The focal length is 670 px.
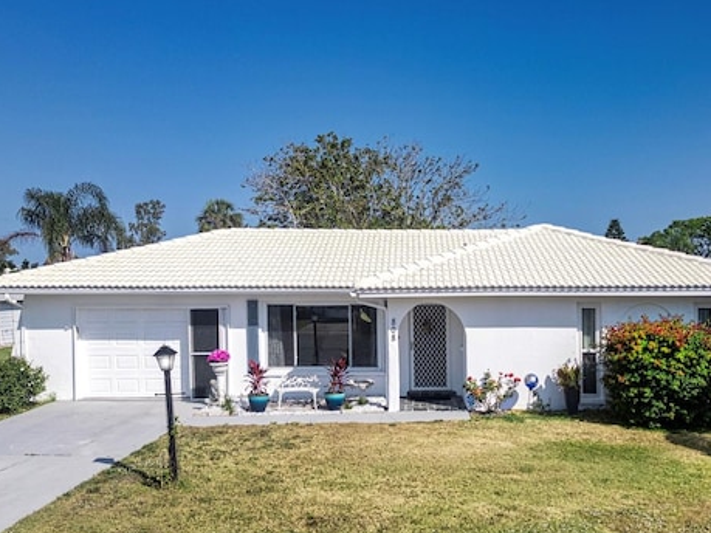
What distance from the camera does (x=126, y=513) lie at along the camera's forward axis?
810 cm

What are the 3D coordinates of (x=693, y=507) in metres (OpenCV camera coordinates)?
(3.97, 2.83, 7.65)

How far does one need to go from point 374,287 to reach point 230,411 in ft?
13.6

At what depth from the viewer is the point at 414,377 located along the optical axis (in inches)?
631

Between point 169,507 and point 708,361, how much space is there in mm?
9768

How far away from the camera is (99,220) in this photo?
3434 centimetres

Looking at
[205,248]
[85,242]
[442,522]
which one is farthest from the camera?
[85,242]

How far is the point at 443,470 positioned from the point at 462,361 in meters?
6.03

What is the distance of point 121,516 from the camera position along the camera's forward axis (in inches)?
315

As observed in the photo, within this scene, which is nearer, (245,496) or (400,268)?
(245,496)

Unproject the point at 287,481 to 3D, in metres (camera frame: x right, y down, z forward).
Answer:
(-0.94, 2.98, 9.31)

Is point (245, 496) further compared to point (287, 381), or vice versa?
point (287, 381)

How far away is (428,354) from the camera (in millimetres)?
16059

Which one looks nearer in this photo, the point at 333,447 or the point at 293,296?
the point at 333,447

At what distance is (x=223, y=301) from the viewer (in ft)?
51.3

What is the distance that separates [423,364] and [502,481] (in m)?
7.09

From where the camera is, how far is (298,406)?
15.2 metres

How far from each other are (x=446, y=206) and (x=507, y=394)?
1063 inches

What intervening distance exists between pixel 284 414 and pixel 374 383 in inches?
91.9

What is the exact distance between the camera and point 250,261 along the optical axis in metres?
17.1

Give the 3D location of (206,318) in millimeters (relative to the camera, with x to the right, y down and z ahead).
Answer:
(-3447, 1212, 15793)

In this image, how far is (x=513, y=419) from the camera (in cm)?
1321

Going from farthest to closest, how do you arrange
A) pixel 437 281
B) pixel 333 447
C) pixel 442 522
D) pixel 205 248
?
pixel 205 248 → pixel 437 281 → pixel 333 447 → pixel 442 522
